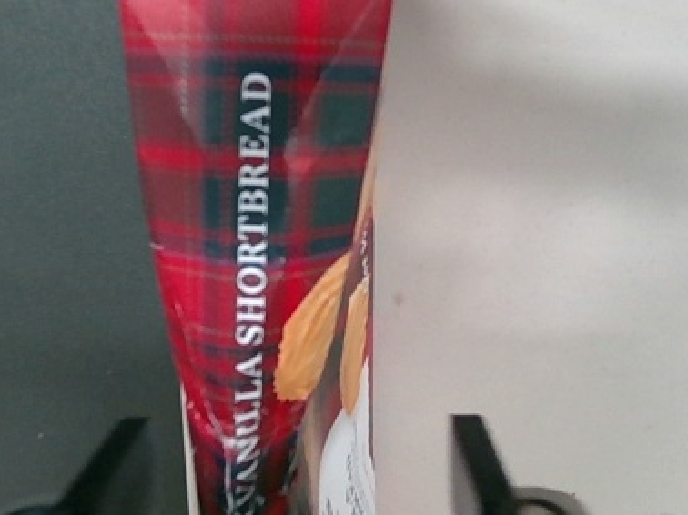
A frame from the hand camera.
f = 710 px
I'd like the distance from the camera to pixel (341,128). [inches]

3.8 inches.

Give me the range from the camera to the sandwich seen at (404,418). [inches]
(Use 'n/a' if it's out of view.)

n/a

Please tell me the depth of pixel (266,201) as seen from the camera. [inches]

3.8 inches, roughly.

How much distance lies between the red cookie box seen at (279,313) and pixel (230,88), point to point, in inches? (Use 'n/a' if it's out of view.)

Looks like 1.3 inches.

